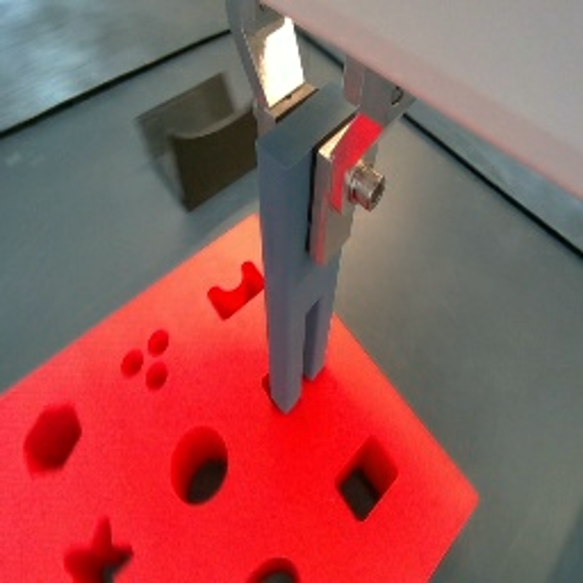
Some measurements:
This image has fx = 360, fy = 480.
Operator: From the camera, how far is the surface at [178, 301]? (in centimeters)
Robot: 27.0 cm.
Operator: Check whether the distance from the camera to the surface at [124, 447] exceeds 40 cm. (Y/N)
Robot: N.
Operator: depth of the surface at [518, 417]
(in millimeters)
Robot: 281 mm.
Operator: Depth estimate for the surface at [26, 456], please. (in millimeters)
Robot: 218 mm.
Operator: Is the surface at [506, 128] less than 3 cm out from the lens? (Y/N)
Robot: N.
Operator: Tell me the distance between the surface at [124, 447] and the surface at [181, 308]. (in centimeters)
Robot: 8.2 cm.
